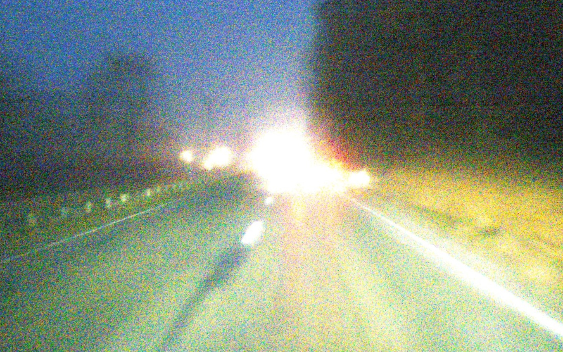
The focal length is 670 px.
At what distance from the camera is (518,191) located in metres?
16.4

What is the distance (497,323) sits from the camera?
6897 mm

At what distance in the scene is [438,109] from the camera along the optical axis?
104 feet

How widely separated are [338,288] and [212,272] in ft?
7.39

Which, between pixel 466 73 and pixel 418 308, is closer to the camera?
pixel 418 308

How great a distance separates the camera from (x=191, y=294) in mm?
8304

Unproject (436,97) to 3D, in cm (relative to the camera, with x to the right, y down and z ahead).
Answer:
(695, -334, 2941)

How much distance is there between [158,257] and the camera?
37.9 ft

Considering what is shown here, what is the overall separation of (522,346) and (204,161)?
190 feet

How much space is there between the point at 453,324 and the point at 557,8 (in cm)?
1218

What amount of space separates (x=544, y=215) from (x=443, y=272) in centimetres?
395

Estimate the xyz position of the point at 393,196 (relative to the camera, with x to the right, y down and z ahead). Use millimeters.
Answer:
(4822, 838, 28517)

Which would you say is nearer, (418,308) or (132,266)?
(418,308)

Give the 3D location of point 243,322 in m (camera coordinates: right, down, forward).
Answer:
(-0.38, 1.44, 6.97)

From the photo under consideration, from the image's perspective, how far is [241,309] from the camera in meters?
7.52

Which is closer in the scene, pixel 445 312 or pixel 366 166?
pixel 445 312

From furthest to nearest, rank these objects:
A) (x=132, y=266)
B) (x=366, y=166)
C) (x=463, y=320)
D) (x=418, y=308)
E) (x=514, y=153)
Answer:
(x=366, y=166)
(x=514, y=153)
(x=132, y=266)
(x=418, y=308)
(x=463, y=320)

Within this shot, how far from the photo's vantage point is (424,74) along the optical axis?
3579 centimetres

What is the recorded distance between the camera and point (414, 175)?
31.9m

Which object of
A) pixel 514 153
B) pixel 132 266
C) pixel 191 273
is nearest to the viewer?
pixel 191 273

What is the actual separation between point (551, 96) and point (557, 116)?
0.72 metres

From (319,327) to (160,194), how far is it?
22550 mm

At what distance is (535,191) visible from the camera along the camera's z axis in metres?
15.5
